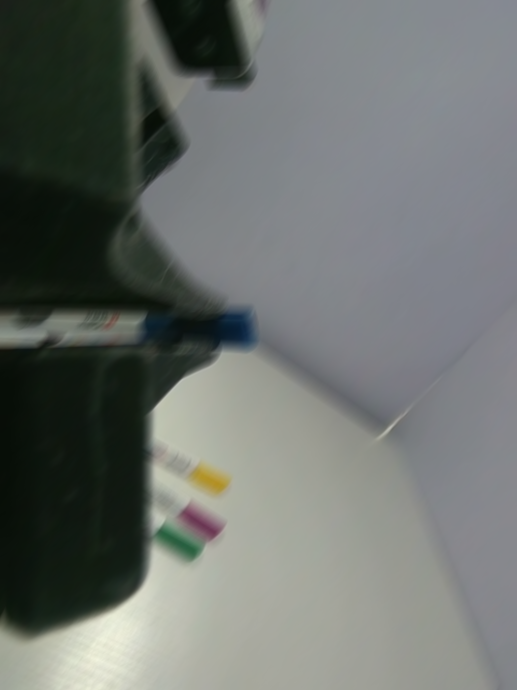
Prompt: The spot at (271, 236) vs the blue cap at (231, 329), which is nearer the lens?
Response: blue cap at (231, 329)

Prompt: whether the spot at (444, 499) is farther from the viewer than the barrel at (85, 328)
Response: yep

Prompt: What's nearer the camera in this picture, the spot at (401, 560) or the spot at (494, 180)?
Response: spot at (401, 560)

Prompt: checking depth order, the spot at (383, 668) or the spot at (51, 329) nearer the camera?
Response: spot at (51, 329)

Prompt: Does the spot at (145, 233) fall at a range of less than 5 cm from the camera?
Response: nope

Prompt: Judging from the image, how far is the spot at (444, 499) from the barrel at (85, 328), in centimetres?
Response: 69.8

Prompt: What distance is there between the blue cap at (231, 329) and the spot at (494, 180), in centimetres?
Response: 75.7

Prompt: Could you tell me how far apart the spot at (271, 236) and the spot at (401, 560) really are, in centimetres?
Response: 55.2

